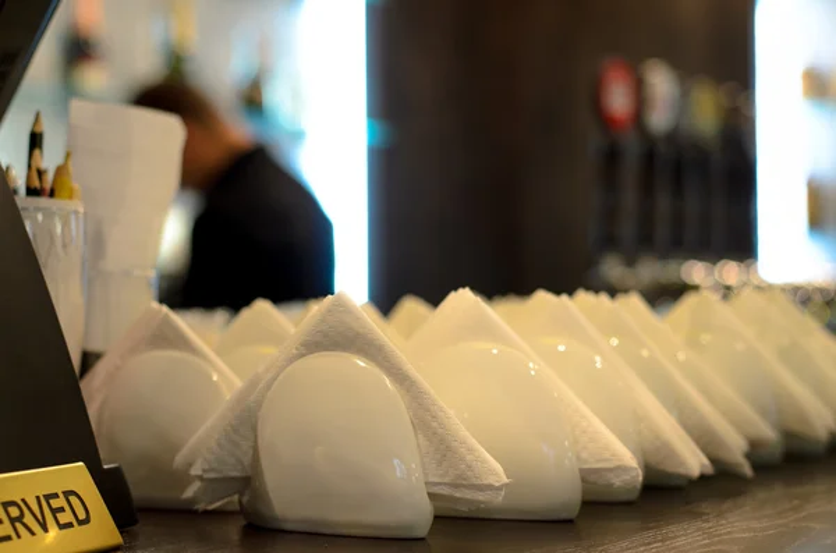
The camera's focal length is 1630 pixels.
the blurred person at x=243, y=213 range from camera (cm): 425.0
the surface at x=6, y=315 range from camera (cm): 177.7
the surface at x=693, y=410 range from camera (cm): 204.7
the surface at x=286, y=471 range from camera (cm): 179.5
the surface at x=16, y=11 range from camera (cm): 181.4
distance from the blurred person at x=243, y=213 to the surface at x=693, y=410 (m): 2.369
